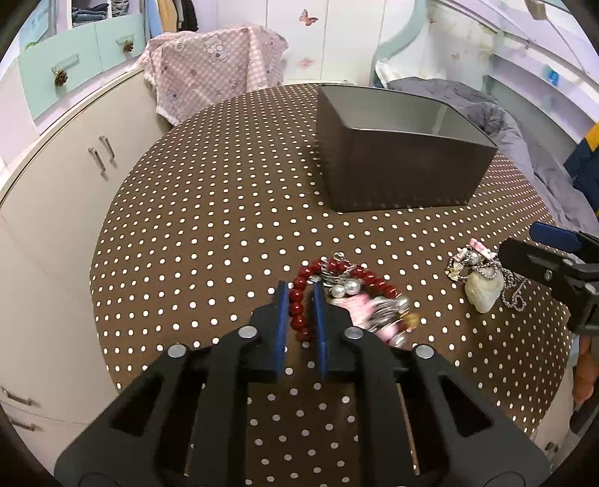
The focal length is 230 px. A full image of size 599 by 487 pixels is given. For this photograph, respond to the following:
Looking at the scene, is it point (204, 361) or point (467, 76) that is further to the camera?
point (467, 76)

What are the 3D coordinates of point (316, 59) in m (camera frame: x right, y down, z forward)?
(0.112, -1.194, 1.267)

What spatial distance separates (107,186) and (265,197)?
26.62 inches

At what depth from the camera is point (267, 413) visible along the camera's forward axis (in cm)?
8.5

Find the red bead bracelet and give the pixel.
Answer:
(297, 307)

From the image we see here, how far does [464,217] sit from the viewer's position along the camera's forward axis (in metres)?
0.17

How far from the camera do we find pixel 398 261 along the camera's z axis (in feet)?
0.46

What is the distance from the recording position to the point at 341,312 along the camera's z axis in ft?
0.30

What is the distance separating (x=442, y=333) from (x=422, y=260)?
0.05 m

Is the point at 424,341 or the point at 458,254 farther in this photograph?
the point at 458,254

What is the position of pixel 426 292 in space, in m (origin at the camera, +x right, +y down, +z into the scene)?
(0.078, 0.038, 0.126)

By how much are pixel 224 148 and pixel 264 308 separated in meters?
0.18

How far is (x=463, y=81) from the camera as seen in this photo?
1.28m

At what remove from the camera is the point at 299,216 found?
16.2 cm

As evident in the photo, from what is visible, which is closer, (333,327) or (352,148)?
(333,327)

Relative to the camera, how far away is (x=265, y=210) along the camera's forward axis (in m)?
0.17

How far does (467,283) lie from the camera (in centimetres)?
12.4

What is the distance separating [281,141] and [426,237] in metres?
0.17
